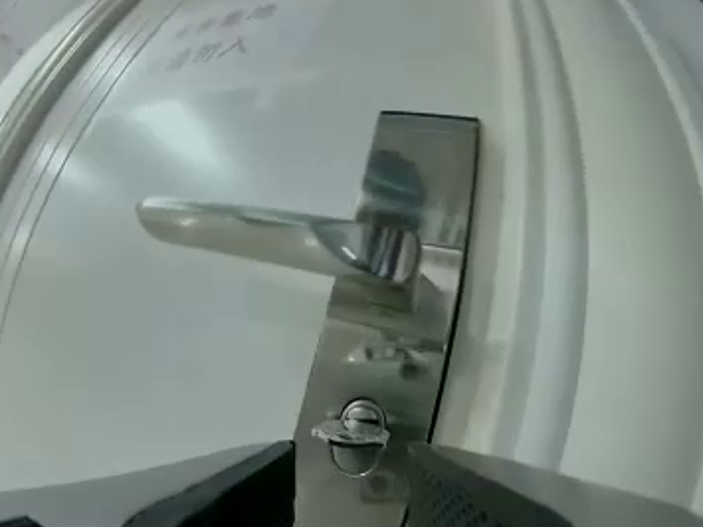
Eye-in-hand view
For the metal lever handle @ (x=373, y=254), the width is 1.9cm.
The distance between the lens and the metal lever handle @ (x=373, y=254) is 9.9cm.
